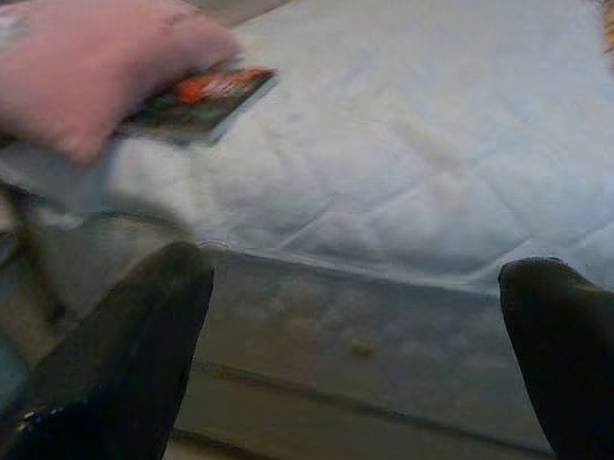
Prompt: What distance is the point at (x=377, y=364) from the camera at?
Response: 50.4 centimetres.

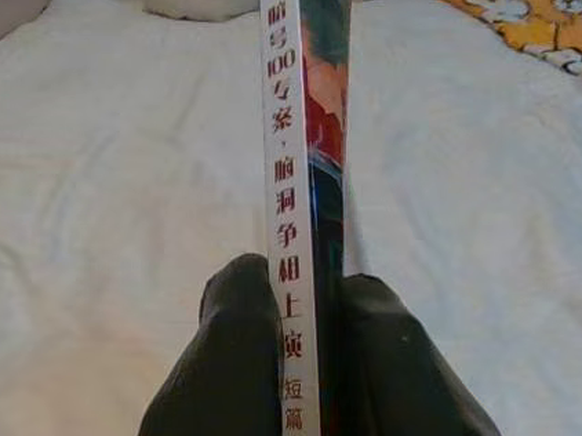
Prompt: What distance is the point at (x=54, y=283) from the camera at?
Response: 33.8 centimetres.

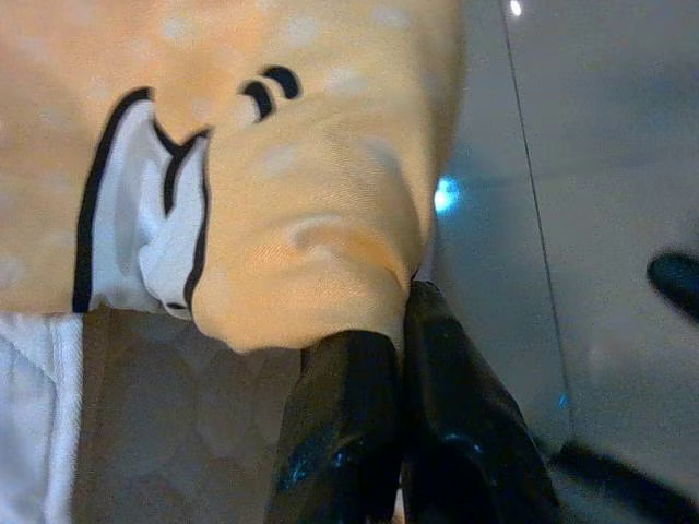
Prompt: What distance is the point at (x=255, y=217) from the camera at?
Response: 8.9 centimetres.

